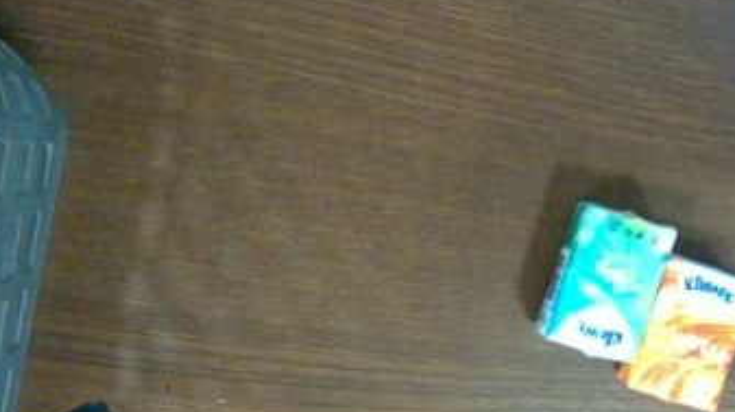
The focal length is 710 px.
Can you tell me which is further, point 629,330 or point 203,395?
point 203,395

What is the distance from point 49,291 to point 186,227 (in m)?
0.078

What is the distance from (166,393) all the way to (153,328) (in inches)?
1.42

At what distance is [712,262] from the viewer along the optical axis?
1.248 feet

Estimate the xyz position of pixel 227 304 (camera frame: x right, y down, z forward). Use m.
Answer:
(-0.073, 0.053, 0.398)

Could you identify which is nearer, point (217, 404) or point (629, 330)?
point (629, 330)

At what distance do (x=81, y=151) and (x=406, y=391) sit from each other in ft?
0.705

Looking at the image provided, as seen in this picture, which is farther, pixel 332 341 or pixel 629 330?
pixel 332 341

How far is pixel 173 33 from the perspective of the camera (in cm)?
39.1

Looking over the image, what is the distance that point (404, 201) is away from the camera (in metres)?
0.389

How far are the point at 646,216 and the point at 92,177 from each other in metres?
0.300

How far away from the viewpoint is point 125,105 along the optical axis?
0.395 metres

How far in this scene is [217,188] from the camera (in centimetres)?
39.4

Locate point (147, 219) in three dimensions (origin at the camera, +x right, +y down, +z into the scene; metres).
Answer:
(-0.115, 0.007, 0.397)

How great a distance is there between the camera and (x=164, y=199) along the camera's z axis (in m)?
0.396

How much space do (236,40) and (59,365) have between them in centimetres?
19.6

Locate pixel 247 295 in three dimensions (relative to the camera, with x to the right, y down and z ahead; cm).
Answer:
(-6.3, 4.8, 39.7)

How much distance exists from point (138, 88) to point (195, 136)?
3.8cm

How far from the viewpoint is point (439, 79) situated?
384mm

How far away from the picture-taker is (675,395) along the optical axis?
0.358 m

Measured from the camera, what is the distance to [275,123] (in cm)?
39.1
